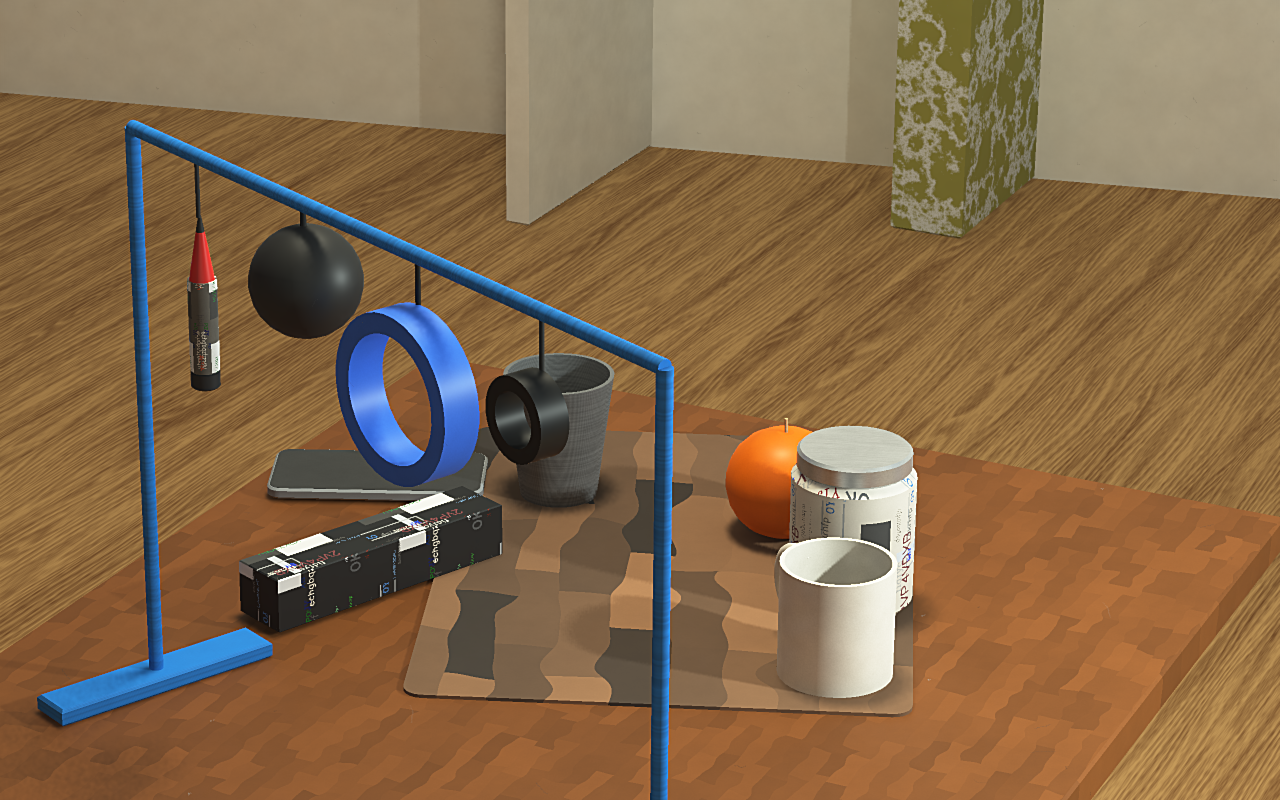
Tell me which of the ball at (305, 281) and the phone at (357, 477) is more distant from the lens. the phone
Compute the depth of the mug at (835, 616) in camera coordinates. 2.32 metres
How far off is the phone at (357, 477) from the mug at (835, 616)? 0.47 metres
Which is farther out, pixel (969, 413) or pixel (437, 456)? pixel (969, 413)
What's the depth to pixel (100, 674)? 2.37 metres
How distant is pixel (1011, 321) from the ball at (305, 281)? 2.97 metres
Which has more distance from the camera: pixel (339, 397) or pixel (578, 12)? pixel (578, 12)
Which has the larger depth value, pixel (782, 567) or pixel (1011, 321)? pixel (1011, 321)
